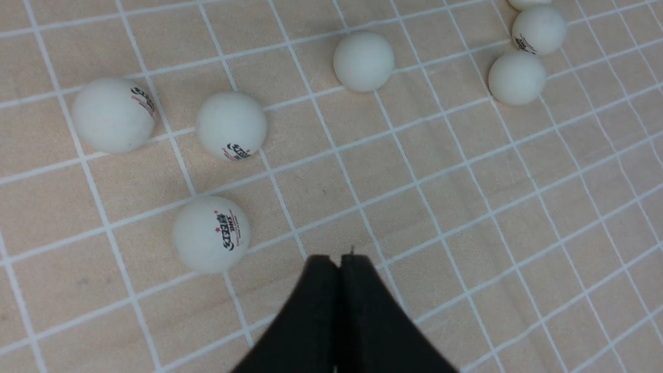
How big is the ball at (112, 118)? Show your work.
Real size ≈ 3.9 cm
Edges: (106, 152), (120, 78)
Size in the image = sqrt((120 - 106)^2 + (152 - 78)^2) = 75 px
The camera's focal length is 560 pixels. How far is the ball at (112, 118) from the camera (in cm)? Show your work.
Depth = focal length * real size / size in the image = 560 * 3.9 / 75 = 29.1 cm
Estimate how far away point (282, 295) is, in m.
0.322
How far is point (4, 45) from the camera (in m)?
0.305
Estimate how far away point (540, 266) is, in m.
0.404
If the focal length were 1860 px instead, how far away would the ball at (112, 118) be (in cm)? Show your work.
Depth = focal length * real size / size in the image = 1860 * 3.9 / 75 = 96.7 cm
